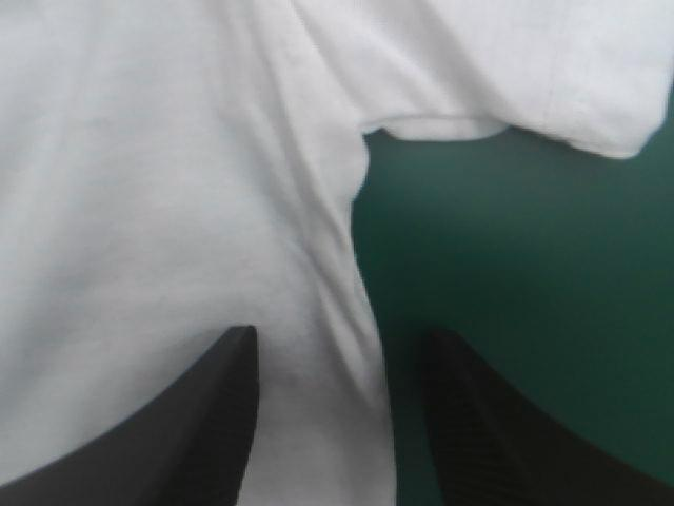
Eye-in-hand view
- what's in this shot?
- A close-up of a piece of white cloth on a dark green surface, with two dark gripper fingers coming in from the bottom.
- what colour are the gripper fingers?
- Black or very dark grey
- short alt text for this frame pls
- Gripper tips over white fabric
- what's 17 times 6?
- 102
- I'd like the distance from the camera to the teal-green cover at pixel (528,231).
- Its depth is about 12.4 centimeters.
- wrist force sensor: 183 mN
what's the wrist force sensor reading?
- The wrist force sensor reads 183 mN.
